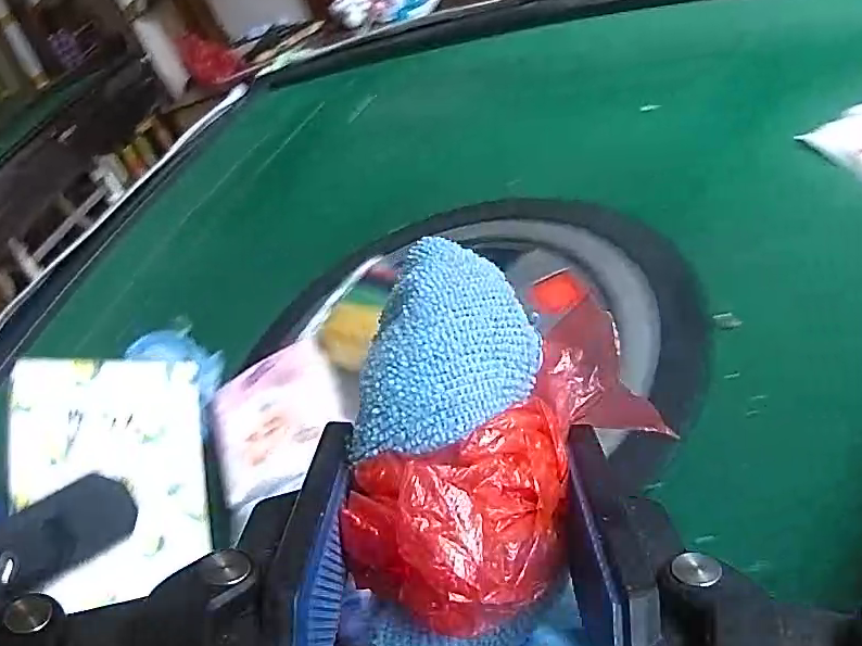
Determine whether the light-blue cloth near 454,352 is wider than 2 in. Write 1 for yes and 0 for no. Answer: 0
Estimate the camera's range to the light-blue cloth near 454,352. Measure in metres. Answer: 0.102 m
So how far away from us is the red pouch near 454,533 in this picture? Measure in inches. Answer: 3.3 in
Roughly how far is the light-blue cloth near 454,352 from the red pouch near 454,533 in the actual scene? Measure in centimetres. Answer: 2.8 cm
